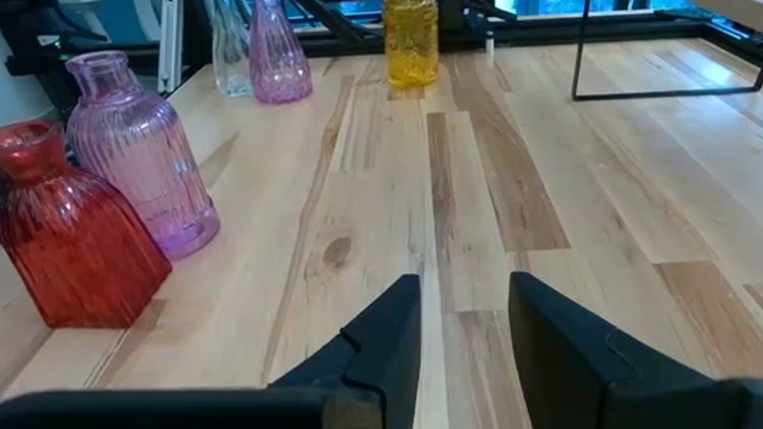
- Would the gripper have to move left or right to meet the red vase at [91, 264]?
- That's left.
- Would the gripper have to move left or right to meet the ribbed pink vase at [126, 136]?
- That's left.
- Approach-axis distance from fingertips to the red vase at [91, 264], please. Measure in mm.
- 125 mm forward.
